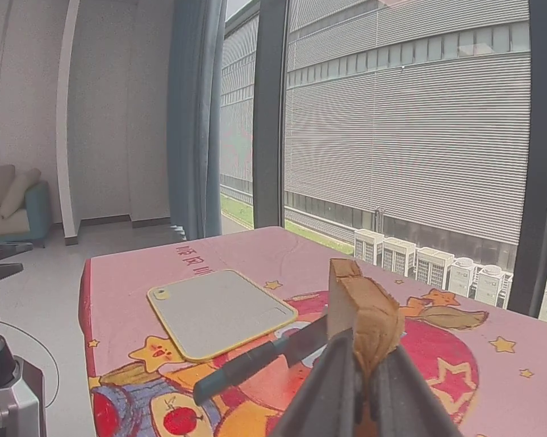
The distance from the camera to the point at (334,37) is 1.2 m.
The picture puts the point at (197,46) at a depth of 2.1 m.
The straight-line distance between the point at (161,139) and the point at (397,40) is 3.2 m.
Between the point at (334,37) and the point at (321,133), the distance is 0.5 m.
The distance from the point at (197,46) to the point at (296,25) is 1.0 m.
